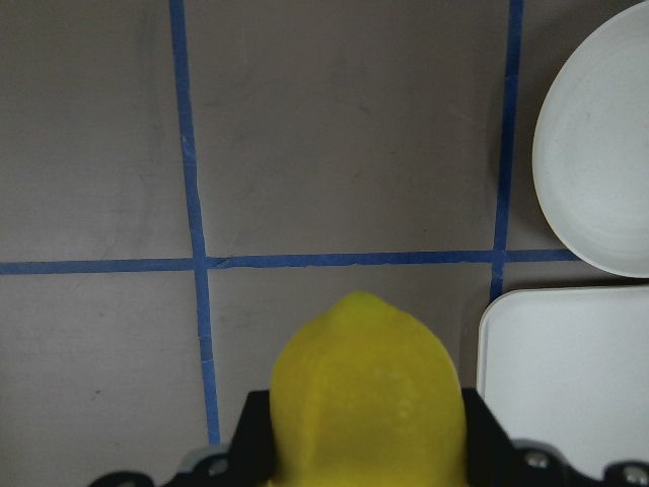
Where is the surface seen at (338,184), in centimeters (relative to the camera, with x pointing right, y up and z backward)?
(0.9, 4.6, -35.6)

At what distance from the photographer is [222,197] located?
1.165 ft

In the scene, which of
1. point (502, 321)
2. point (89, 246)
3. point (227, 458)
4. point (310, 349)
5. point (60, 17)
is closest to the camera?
point (227, 458)

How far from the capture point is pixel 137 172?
34.8 cm

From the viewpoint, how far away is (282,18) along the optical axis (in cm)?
32.4

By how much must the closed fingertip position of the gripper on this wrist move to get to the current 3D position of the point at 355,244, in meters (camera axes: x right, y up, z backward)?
(0.011, 0.059, -0.208)

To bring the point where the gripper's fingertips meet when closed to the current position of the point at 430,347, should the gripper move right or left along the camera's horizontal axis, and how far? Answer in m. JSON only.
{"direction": "right", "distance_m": 0.020}

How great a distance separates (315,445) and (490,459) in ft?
0.147

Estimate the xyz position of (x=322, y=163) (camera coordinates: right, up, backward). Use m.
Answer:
(-0.002, 0.061, -0.351)

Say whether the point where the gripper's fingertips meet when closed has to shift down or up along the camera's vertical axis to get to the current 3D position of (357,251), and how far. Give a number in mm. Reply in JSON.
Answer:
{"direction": "up", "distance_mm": 53}

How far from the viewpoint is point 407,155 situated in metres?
0.352

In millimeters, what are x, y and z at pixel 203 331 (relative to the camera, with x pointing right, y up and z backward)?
(-100, -70, -383)

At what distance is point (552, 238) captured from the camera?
1.226 ft

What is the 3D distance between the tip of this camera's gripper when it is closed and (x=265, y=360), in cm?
24.3

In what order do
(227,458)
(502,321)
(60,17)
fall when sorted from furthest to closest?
(502,321)
(60,17)
(227,458)

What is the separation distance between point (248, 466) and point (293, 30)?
29.3 centimetres

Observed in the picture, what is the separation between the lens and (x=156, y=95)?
1.097 feet

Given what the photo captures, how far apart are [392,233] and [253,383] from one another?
172mm

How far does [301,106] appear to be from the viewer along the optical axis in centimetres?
34.0

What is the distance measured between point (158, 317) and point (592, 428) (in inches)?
15.34

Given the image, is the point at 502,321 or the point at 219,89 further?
the point at 502,321

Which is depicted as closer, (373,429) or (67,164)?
(373,429)

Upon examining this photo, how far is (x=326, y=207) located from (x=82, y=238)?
0.615 ft

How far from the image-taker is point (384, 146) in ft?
1.148

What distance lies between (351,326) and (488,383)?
304mm

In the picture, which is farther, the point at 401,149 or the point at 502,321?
the point at 502,321

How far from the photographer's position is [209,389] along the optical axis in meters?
0.397
